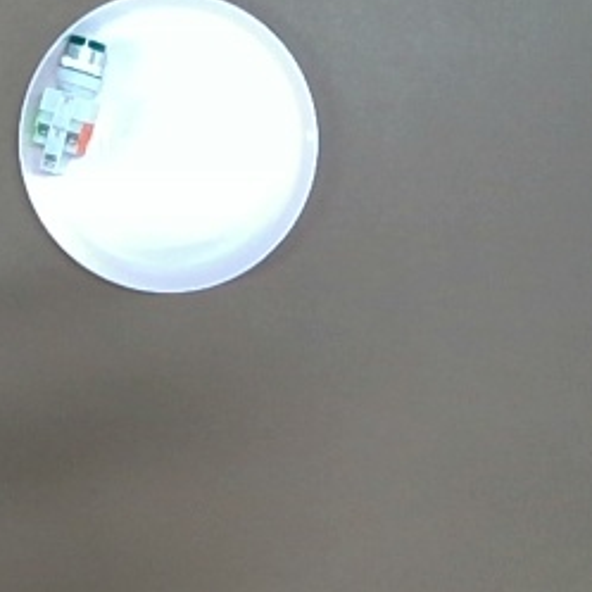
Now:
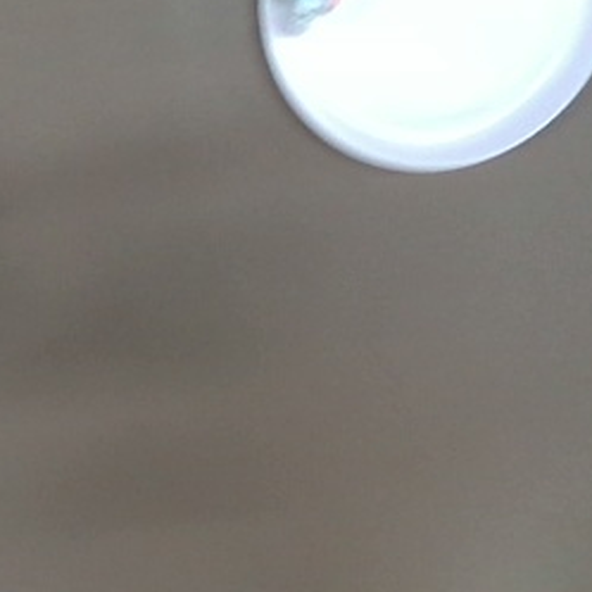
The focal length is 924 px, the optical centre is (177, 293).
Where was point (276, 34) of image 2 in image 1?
[30, 173]
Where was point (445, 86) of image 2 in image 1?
[184, 221]
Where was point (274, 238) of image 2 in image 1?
[43, 354]
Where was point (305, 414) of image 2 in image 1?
[78, 516]
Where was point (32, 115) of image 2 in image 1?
out of view
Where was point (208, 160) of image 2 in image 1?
out of view
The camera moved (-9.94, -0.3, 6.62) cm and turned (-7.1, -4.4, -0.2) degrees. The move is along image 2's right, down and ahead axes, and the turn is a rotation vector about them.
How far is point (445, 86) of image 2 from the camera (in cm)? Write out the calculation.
Match in image 1: (184, 221)
Lens distortion: small
Corrected for the turn = (184, 221) rotated by (7.1, 4.4, 0.2) degrees = (256, 104)
Shift in x = 256 - 445 = -189 px
Pixels from centre = 256 - 177 = 79 px
Depth = (focal length * move right - pixels from centre * move ahead) / shift = (924 * (-9.94) - 79 * 6.62) / (-189) = (-9184.56 - 522.98) / (-189) = -9707.54 / (-189) = 51.4 cm
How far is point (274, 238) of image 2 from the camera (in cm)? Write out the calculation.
Match in image 1: (43, 354)
Lens distortion: small
Corrected for the turn = (43, 354) rotated by (7.1, 4.4, 0.2) degrees = (115, 239)
Shift in x = 115 - 274 = -159 px
Pixels from centre = 115 - 177 = -62 px
Depth = (focal length * move right - pixels from centre * move ahead) / shift = (924 * (-9.94) - (-62) * 6.62) / (-159) = (-9184.56 - (-410.44)) / (-159) = -8774.12 / (-159) = 55.2 cm
